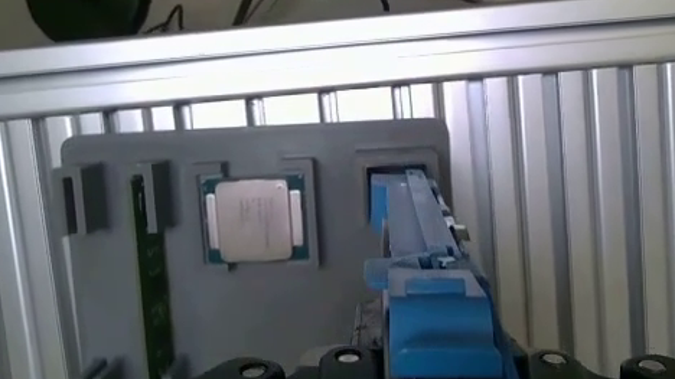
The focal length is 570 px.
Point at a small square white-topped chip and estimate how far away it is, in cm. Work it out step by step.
Position in the image: (254, 209)
Edge pixels: (251, 181), (256, 261)
Size in pixels = sqrt((256 - 251)^2 + (261 - 181)^2) = 80 px
Real size ≈ 4.2 cm
Distance from the camera = focal length * real size / size in pixels = 570 * 4.2 / 80 = 29.9 cm
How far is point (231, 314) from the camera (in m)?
0.308
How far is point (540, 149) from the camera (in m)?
0.305
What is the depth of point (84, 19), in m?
1.093
